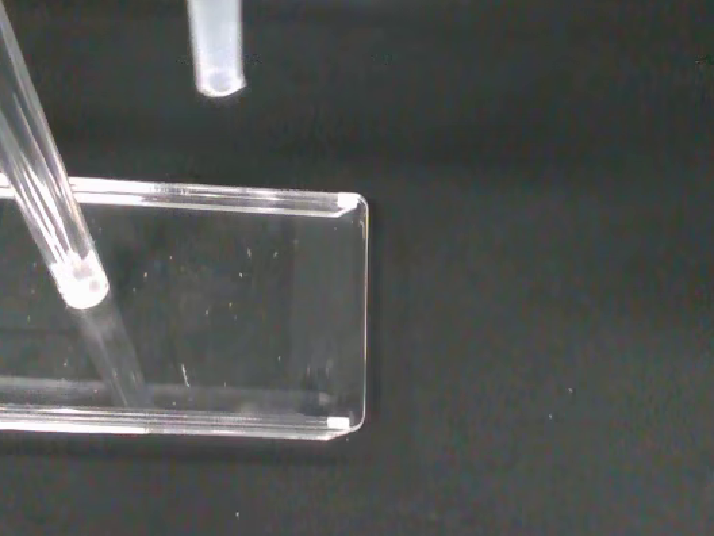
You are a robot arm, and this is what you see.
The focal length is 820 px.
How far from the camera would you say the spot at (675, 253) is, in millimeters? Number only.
321
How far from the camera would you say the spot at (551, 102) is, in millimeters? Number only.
358
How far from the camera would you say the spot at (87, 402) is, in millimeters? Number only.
270
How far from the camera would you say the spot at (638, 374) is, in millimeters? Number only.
293
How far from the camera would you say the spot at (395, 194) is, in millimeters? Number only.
326
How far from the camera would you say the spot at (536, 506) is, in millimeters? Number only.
266
